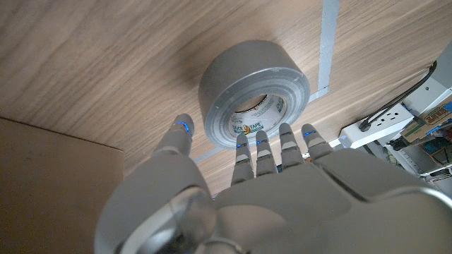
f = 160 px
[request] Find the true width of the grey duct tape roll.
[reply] Something like 116 mm.
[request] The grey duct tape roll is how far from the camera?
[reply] The camera is 149 mm from the grey duct tape roll.
